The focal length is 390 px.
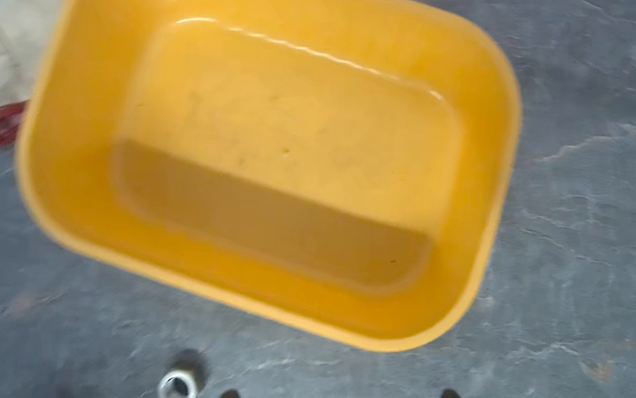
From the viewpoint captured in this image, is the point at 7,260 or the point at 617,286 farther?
the point at 7,260

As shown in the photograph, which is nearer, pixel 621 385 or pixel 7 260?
pixel 621 385

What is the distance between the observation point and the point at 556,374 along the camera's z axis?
0.799 feet

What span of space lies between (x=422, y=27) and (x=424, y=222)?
0.110 metres

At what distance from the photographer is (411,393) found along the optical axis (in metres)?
0.248

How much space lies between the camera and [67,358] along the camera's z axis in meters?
0.262

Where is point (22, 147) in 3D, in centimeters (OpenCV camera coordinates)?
(-15.1, -2.5, 20.6)

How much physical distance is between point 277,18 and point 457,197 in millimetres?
154

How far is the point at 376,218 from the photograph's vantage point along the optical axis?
251mm

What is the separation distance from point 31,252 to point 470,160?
0.293m

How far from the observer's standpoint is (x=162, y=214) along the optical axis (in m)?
0.261

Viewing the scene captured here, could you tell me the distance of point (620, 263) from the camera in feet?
0.804

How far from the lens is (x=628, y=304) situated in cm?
24.3

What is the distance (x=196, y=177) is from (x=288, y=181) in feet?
0.202

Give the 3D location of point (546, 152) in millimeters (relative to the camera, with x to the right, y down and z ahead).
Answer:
(152, -29, 252)

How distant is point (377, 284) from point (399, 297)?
0.016 meters

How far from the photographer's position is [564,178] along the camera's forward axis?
25.0cm

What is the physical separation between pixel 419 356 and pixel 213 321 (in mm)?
135

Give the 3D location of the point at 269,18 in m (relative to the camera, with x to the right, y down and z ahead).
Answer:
(-0.029, -0.105, 0.243)

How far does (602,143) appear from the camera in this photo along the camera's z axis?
25.0 centimetres
